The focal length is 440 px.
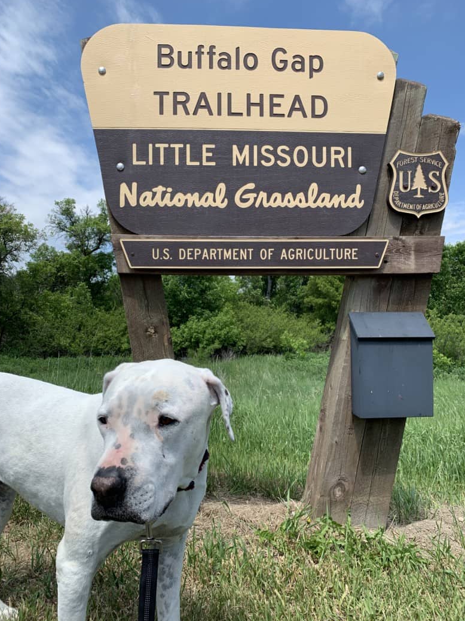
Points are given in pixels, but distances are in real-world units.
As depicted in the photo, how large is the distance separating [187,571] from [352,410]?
1.41 meters

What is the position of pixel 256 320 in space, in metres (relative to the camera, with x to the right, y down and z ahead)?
(1.04, 0.46, 19.10)

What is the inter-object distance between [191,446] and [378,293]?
201 cm

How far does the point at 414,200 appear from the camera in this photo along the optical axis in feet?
9.53

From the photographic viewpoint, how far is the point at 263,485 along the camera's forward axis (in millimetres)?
3604

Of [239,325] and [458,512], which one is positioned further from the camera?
[239,325]

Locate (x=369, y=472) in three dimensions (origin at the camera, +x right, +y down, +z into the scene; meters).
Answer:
(0.94, 1.11, 3.02)

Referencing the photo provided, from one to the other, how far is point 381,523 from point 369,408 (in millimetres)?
884

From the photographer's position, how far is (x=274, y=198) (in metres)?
2.83

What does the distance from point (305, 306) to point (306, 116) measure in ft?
81.6

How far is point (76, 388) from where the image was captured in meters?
6.40

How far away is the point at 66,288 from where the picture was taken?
22.3 meters

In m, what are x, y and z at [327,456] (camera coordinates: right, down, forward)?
(0.64, 0.99, 2.99)

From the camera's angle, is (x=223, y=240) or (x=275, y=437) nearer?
(x=223, y=240)

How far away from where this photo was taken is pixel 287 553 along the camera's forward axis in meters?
2.62

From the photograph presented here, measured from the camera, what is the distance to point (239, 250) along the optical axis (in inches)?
109

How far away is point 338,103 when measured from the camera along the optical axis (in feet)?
9.47

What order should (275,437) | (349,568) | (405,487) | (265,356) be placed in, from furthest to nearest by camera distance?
(265,356) → (275,437) → (405,487) → (349,568)

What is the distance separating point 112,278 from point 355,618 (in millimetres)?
24808

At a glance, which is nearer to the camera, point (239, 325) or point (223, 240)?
point (223, 240)

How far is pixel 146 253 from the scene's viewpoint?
2.70m

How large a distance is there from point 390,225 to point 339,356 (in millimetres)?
933

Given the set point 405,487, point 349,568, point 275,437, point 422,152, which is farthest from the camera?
point 275,437
